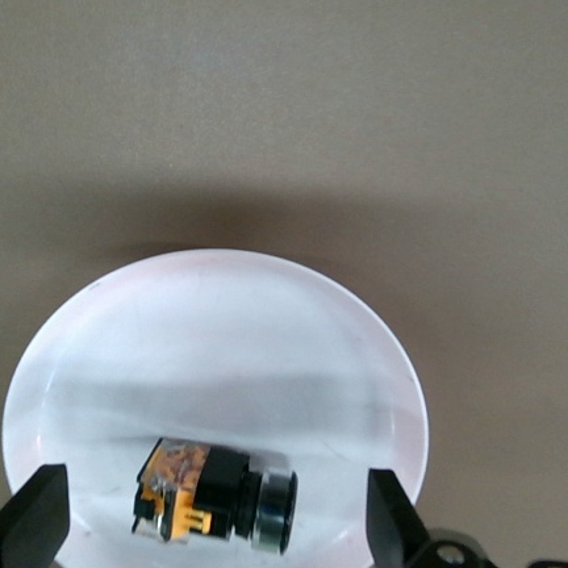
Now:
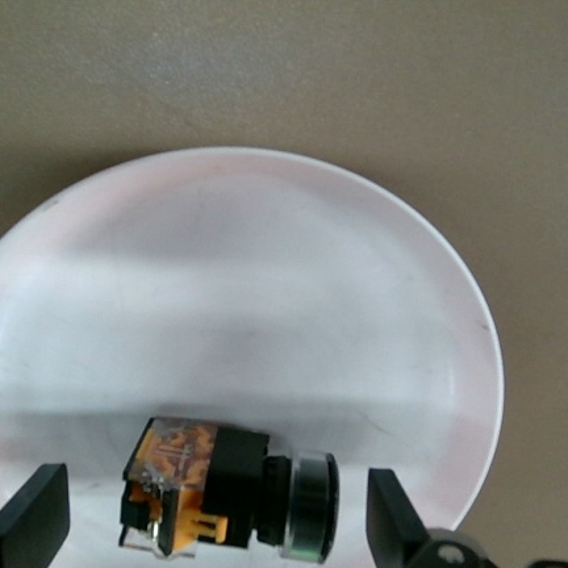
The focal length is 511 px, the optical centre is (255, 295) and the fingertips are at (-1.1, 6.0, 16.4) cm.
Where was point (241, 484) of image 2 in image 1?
[222, 491]
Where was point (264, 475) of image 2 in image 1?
[241, 485]
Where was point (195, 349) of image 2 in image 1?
[195, 387]
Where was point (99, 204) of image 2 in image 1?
[129, 283]
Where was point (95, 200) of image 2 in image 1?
[126, 280]
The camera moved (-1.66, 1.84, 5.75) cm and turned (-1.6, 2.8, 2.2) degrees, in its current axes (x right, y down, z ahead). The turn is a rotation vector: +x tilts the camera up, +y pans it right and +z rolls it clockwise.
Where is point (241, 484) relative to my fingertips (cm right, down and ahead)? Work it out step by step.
In image 1: (222, 491)
Lens distortion: small
Corrected for the turn = (222, 491) rotated by (1.6, -2.8, -2.2) degrees = (205, 477)
Parallax in x = 205 − 241 = -36 px
Pixels from centre = 205 − 255 = -50 px
Depth = (focal length × move right − pixels from centre × move ahead) / parallax = (511 × (-1.66) − (-50) × 5.75) / (-36) = (-848.26 − (-287.5)) / (-36) = -560.76 / (-36) = 15.6 cm
Right of the camera = (x − centre x) × depth / focal length = (241 − 255) × 15.6 / 511 = -0.4 cm
Down from the camera = (y − centre y) × depth / focal length = (484 − 295) × 15.6 / 511 = 5.8 cm
Offset = (right, down, depth) − fingertips = (-0.4, 5.8, 15.6) − (-1.1, 6.0, 16.4) = (0.7, -0.2, -0.8) cm
Would the fingertips close on that exact spot? yes
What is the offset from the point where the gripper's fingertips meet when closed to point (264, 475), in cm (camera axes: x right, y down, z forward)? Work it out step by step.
In image 1: (241, 485)
Lens distortion: small
Corrected for the turn = (241, 485) rotated by (1.6, -2.8, -2.2) degrees = (223, 470)
Parallax in x = 223 − 264 = -41 px
Pixels from centre = 223 − 255 = -32 px
Depth = (focal length × move right − pixels from centre × move ahead) / parallax = (511 × (-1.66) − (-32) × 5.75) / (-41) = (-848.26 − (-184)) / (-41) = -664.26 / (-41) = 16.2 cm
Right of the camera = (x − centre x) × depth / focal length = (264 − 255) × 16.2 / 511 = 0.3 cm
Down from the camera = (y − centre y) × depth / focal length = (475 − 295) × 16.2 / 511 = 5.7 cm
Offset = (right, down, depth) − fingertips = (0.3, 5.7, 16.2) − (-1.1, 6.0, 16.4) = (1.4, -0.3, -0.2) cm
Would the fingertips close on that exact spot? yes
